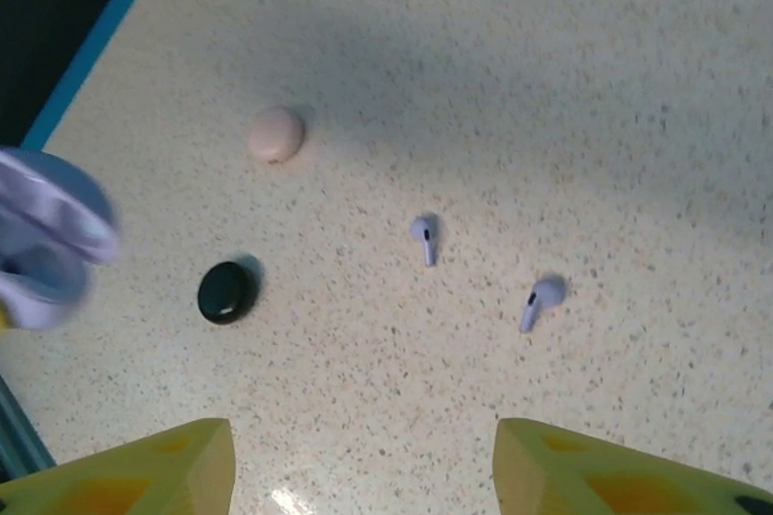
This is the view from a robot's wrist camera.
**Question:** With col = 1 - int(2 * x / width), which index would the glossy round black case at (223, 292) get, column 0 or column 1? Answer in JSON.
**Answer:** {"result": "column 1"}

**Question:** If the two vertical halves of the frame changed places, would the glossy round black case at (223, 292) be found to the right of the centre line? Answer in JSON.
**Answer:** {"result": "yes"}

